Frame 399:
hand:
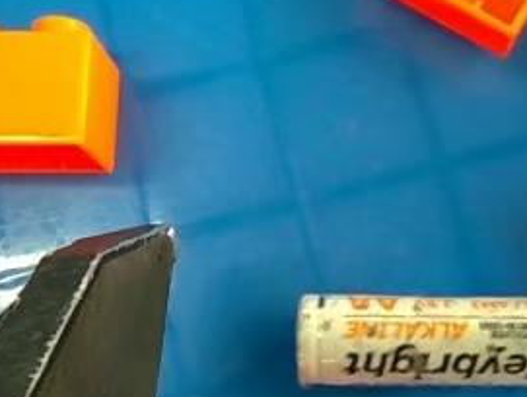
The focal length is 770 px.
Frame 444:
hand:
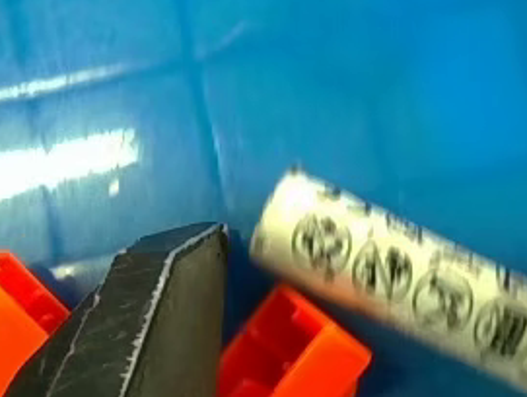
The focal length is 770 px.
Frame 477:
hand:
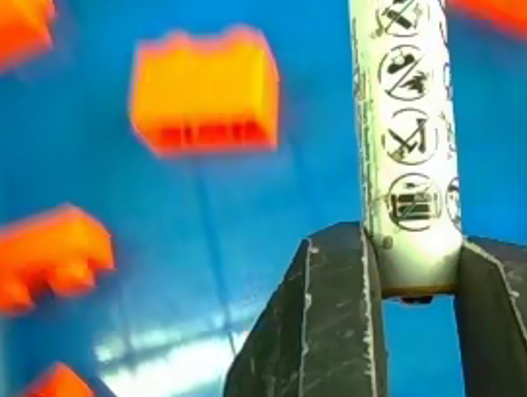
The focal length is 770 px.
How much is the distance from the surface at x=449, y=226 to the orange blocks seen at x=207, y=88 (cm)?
around 9 centimeters
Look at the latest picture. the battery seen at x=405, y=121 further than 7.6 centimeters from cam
yes
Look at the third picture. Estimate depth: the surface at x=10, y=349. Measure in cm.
around 19 centimeters
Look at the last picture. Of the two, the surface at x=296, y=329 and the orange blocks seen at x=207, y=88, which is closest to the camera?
the surface at x=296, y=329
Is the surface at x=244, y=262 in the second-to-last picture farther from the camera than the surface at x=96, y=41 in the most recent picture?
no
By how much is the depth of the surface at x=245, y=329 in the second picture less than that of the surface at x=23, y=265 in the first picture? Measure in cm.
3 centimeters
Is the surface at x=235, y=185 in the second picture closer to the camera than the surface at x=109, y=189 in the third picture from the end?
yes
